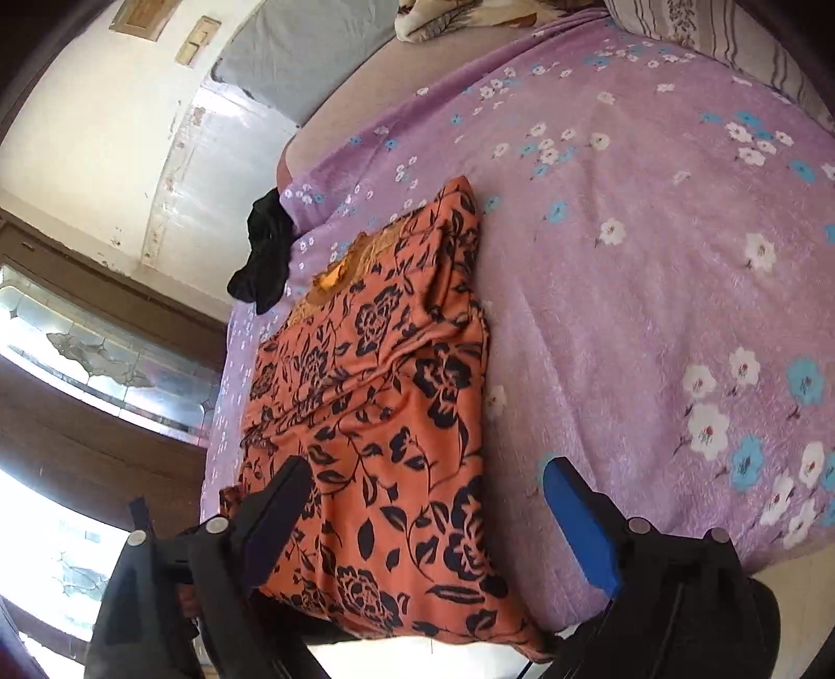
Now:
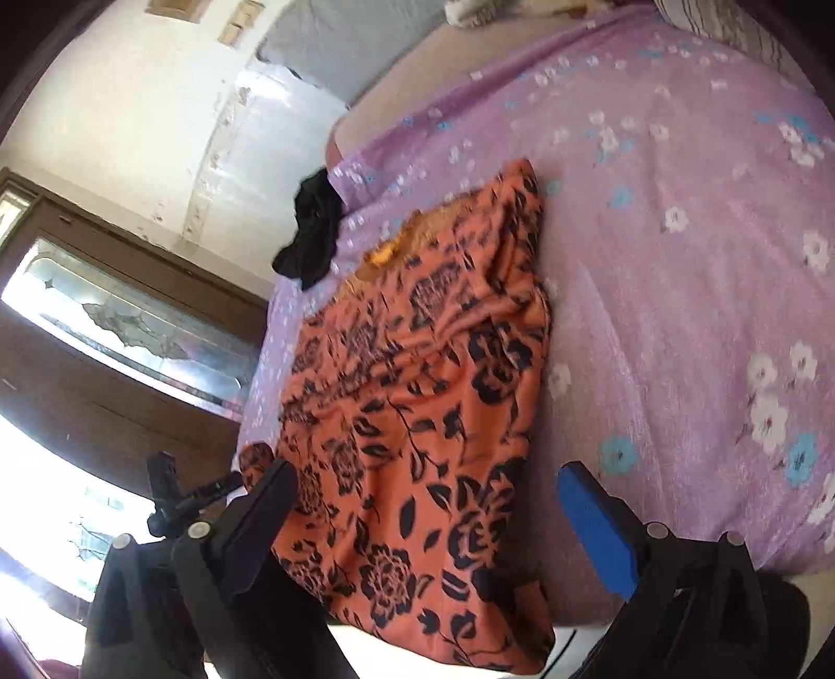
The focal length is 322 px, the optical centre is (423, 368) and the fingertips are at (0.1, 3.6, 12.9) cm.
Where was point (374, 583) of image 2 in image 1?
[351, 603]
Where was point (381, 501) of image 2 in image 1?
[339, 525]
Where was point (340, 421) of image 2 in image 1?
[297, 447]
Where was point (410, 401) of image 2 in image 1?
[359, 428]
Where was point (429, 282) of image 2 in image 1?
[373, 307]
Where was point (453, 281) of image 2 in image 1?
[394, 306]
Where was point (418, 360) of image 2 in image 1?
[365, 386]
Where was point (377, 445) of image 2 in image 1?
[331, 472]
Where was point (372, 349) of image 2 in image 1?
[322, 375]
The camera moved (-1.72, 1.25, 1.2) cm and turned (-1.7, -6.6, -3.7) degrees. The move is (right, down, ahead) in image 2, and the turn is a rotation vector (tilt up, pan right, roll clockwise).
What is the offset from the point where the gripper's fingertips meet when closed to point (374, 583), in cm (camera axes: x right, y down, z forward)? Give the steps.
In image 1: (351, 603)
Lens distortion: too large to triangulate
Depth by eye ≈ 21.3 cm
Right of the camera ≈ -3.9 cm
Down from the camera ≈ 17.2 cm
Offset = (right, down, depth) - fingertips = (-3.9, 17.2, 21.3) - (0.1, 3.6, 12.9) = (-4.0, 13.6, 8.4) cm
Is that point where the fingertips would close? no
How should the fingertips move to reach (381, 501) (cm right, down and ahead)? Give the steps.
In image 1: (339, 525)
Lens distortion: too large to triangulate
Depth by eye ≈ 24.2 cm
Right of the camera ≈ -3.4 cm
Down from the camera ≈ 10.7 cm
Offset = (right, down, depth) - fingertips = (-3.4, 10.7, 24.2) - (0.1, 3.6, 12.9) = (-3.5, 7.1, 11.3) cm
Is that point where the fingertips would close? no
